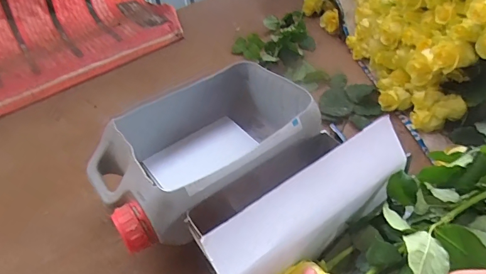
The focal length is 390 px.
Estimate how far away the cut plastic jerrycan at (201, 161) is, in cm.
54.4
